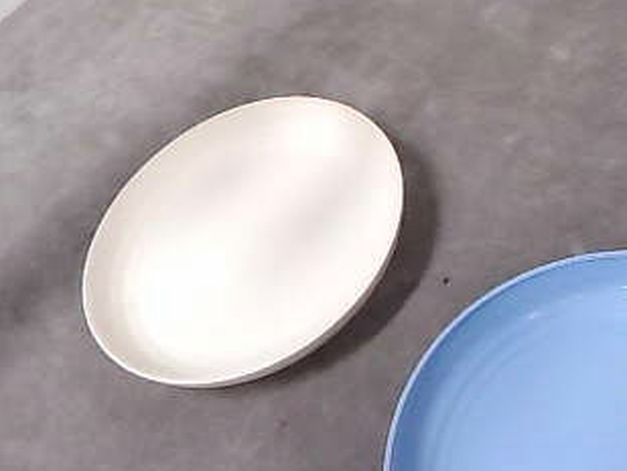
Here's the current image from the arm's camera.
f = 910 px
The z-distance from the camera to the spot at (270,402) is 47.7 cm.
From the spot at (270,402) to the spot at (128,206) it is 17.0 cm.
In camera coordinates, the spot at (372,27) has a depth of 62.0 cm.
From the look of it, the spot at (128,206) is 57.3 cm from the camera.
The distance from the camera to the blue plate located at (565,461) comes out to 39.6 cm.
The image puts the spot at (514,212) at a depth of 48.5 cm.
